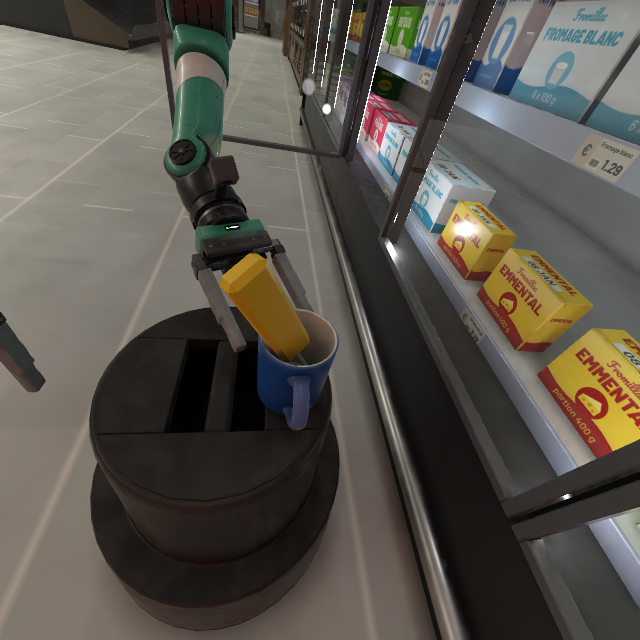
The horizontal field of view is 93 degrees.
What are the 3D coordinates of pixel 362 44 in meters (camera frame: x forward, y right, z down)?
(1.001, 0.142, -0.922)

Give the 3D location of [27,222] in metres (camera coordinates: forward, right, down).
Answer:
(1.111, -1.087, -0.362)

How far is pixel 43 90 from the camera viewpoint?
2.199 metres

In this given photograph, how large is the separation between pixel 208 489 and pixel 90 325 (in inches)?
31.69

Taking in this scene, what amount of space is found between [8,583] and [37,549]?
4.6 centimetres

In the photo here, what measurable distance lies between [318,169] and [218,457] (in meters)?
1.684

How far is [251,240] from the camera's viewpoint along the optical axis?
359 millimetres

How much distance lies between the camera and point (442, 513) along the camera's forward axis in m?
0.523

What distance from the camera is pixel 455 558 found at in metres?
0.486

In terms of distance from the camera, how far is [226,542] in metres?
0.338

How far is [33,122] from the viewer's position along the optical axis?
1.761 metres

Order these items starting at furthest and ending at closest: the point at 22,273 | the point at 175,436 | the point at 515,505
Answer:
the point at 22,273 > the point at 515,505 > the point at 175,436

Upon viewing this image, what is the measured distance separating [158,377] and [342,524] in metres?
0.508

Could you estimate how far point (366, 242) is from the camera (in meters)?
0.968

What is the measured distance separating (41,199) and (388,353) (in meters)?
1.517

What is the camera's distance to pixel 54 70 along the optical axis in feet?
8.637

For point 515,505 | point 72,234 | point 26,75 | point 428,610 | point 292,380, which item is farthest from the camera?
point 26,75

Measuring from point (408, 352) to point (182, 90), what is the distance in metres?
0.599

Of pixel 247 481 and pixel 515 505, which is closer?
pixel 247 481

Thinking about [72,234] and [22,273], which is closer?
[22,273]

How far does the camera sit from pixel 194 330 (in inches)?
15.62

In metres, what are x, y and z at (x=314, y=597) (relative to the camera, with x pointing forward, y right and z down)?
(0.532, -0.010, 0.494)
